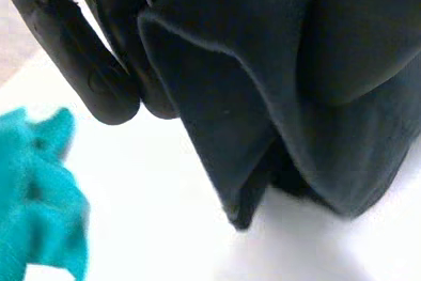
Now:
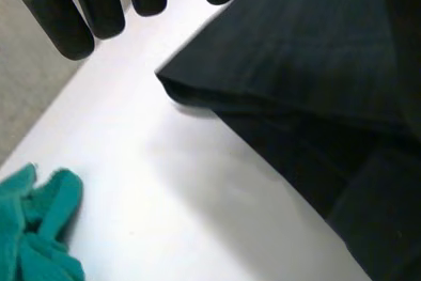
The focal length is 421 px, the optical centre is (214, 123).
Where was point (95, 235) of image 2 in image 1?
[88, 155]
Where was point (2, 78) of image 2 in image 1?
[0, 24]
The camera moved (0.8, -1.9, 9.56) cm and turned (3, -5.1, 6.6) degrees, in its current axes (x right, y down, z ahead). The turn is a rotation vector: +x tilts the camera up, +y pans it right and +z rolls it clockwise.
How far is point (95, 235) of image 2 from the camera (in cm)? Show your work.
In image 1: (88, 155)
Lens distortion: small
Corrected for the turn = (88, 155) rotated by (-3, 5.1, -6.6) degrees = (133, 188)
Shift in y = 188 − 235 = -47 px
Pixels from centre = 188 − 123 = 65 px
Depth = (focal length × move down − pixels from centre × move ahead) ÷ shift = (421 × (-1.9) − 65 × 9.56) ÷ (-47) = (-799.9 − 621.4) ÷ (-47) = -1421.3 ÷ (-47) = 30.2 cm
